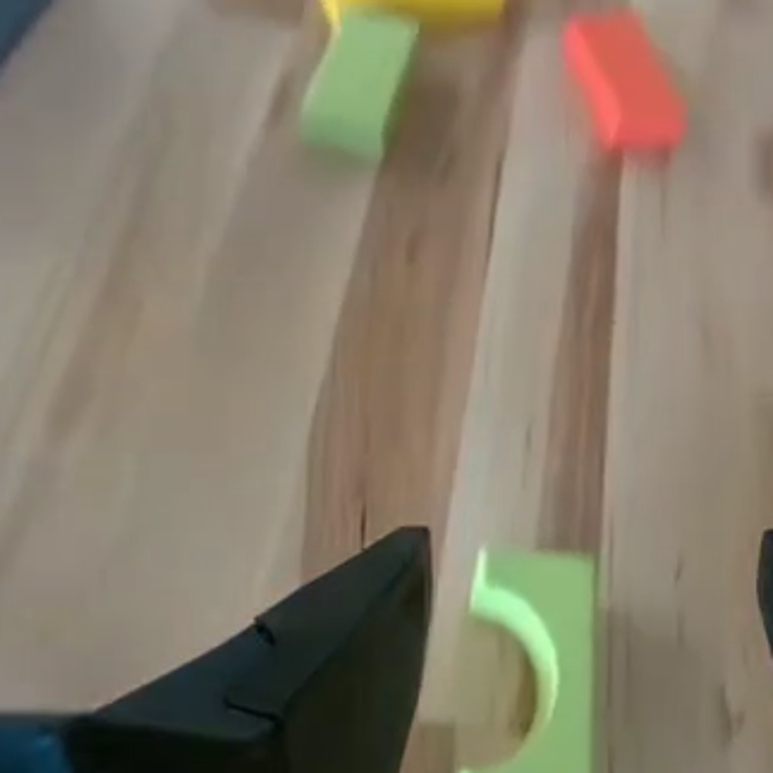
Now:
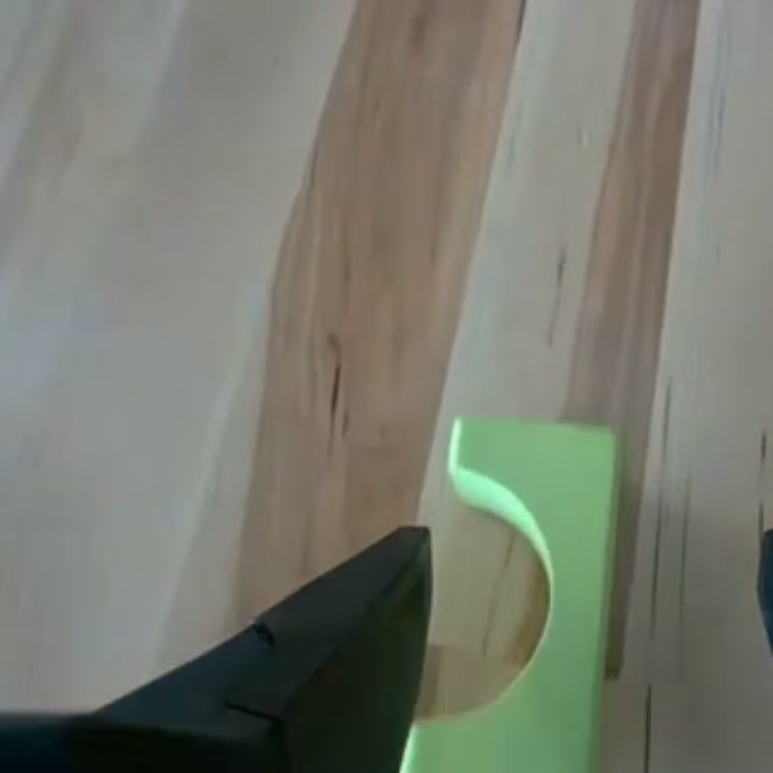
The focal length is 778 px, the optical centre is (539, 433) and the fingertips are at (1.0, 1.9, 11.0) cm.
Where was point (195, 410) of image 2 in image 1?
[249, 539]
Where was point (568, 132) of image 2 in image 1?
[528, 334]
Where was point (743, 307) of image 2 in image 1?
[660, 467]
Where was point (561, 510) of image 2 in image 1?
[558, 618]
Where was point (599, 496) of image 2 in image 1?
[584, 607]
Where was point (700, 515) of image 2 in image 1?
[638, 623]
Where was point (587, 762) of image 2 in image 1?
out of view
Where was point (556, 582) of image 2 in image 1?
[559, 669]
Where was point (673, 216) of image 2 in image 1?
[607, 398]
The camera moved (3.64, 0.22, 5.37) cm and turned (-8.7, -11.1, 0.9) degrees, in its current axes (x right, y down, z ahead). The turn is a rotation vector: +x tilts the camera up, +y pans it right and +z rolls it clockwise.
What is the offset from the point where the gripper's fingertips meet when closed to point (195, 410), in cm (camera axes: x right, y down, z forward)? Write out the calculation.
Same point in image 1: (249, 539)
Lens distortion: small
With the camera's turn undone = (249, 539) rotated by (8.7, 11.1, -0.9) degrees = (414, 421)
Shift in x = 414 - 195 = 219 px
Pixels from centre = 414 - 539 = -125 px
Depth = (focal length · move right - pixels from centre · move ahead) / shift = (778 · 3.64 - (-125) · 5.37) / 219 = (2831.92 - (-671.25)) / 219 = 3503.17 / 219 = 16.0 cm
Right of the camera = (x - centre x) · depth / focal length = (195 - 539) · 16.0 / 778 = -7.1 cm
Down from the camera = (y - centre y) · depth / focal length = (410 - 433) · 16.0 / 778 = -0.5 cm
Offset = (right, down, depth) - fingertips = (-7.1, -0.5, 16.0) - (1.0, 1.9, 11.0) = (-8.1, -2.4, 5.0) cm
Between the fingers? no
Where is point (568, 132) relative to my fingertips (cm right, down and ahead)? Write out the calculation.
Same point in image 1: (528, 334)
Lens distortion: small
With the camera's turn undone = (528, 334) rotated by (8.7, 11.1, -0.9) degrees = (680, 207)
Shift in x = 680 - 568 = 112 px
Pixels from centre = 680 - 539 = 141 px
Depth = (focal length · move right - pixels from centre · move ahead) / shift = (778 · 3.64 - 141 · 5.37) / 112 = (2831.92 - 757.17) / 112 = 2074.75 / 112 = 18.5 cm
Right of the camera = (x - centre x) · depth / focal length = (568 - 539) · 18.5 / 778 = 0.7 cm
Down from the camera = (y - centre y) · depth / focal length = (132 - 433) · 18.5 / 778 = -7.2 cm
Offset = (right, down, depth) - fingertips = (0.7, -7.2, 18.5) - (1.0, 1.9, 11.0) = (-0.3, -9.1, 7.5) cm
Between the fingers? no
